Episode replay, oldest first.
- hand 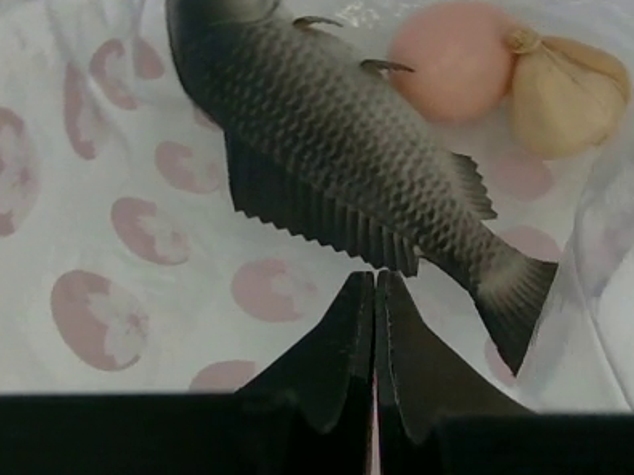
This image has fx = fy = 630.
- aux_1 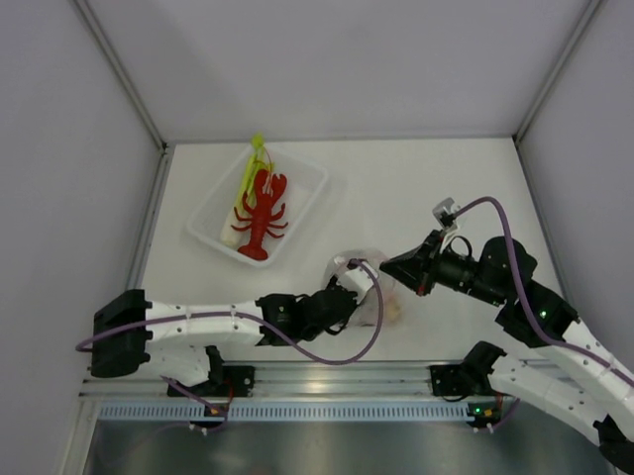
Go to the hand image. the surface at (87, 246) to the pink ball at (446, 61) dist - 0.178 m
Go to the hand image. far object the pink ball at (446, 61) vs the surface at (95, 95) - the surface at (95, 95)
